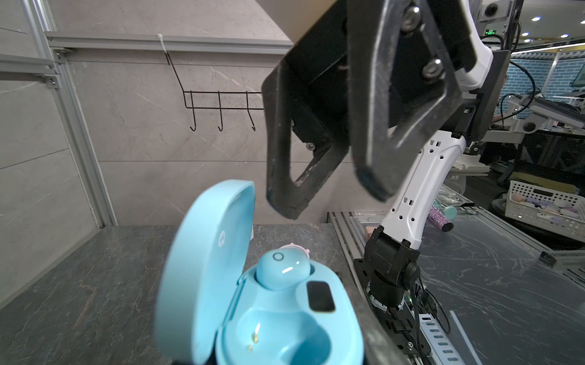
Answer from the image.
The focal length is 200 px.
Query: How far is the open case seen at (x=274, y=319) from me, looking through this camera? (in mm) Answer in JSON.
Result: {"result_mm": 62}
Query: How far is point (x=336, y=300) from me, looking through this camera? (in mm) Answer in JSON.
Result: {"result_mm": 65}
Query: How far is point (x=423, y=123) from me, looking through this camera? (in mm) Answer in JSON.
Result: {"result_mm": 82}
